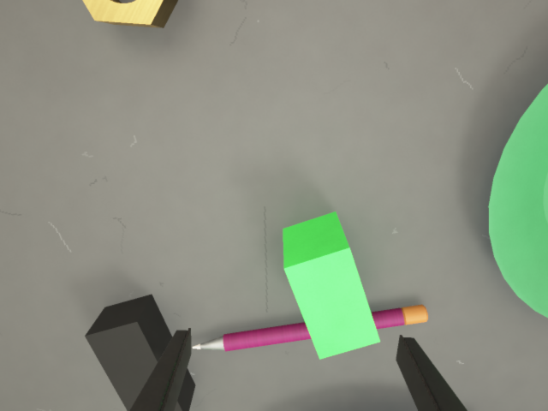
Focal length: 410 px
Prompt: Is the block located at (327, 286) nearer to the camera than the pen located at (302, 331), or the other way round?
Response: the block

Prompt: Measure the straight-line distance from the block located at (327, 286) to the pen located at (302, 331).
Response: 61 mm

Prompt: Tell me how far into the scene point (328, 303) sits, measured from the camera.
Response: 181 mm

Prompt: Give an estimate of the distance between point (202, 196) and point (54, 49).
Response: 95 mm

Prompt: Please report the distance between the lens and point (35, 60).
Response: 188 mm

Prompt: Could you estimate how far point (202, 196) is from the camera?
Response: 210 mm

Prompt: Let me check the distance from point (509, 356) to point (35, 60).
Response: 303 mm

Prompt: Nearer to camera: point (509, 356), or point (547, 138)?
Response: point (547, 138)

